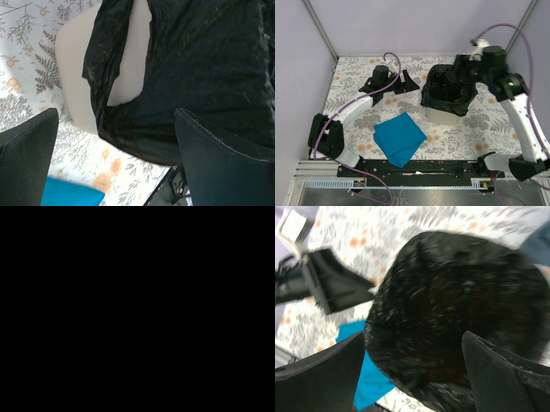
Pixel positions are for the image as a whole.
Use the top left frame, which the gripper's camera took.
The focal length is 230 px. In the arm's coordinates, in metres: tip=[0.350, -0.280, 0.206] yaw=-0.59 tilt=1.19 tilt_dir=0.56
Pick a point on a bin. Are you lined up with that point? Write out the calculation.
Bin: pixel (75, 68)
Where the gripper would land if it went straight down: (8, 111)
Error right in the image ≈ 0.059 m
Error up in the image ≈ 0.054 m
Image right, in the arm's axes = (cos(yaw), sin(yaw)) = (cos(-0.59), sin(-0.59)) = (0.831, -0.556)
Image up, in the arm's axes = (-sin(yaw), cos(yaw)) = (0.556, 0.831)
Move = error right · image right + error up · image up = 0.059 · (0.831, -0.556) + 0.054 · (0.556, 0.831) = (0.079, 0.012) m
Goal = tip + move = (0.350, -0.280) + (0.079, 0.012) = (0.429, -0.268) m
Distance to move = √(0.079² + 0.012²) = 0.080 m
Lined up (within 0.02 m)? 0.080 ≥ 0.02, so no
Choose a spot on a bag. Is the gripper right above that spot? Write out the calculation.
Bag: pixel (212, 47)
Where the gripper would land if it went straight down: (8, 111)
Error right in the image ≈ 0.044 m
Error up in the image ≈ 0.043 m
Image right, in the arm's axes = (cos(yaw), sin(yaw)) = (cos(-0.59), sin(-0.59)) = (0.831, -0.556)
Image up, in the arm's axes = (-sin(yaw), cos(yaw)) = (0.556, 0.831)
Move = error right · image right + error up · image up = 0.044 · (0.831, -0.556) + 0.043 · (0.556, 0.831) = (0.060, 0.011) m
Goal = tip + move = (0.350, -0.280) + (0.060, 0.011) = (0.410, -0.269) m
Distance to move = √(0.060² + 0.011²) = 0.061 m
Lined up (within 0.02 m)? 0.061 ≥ 0.02, so no
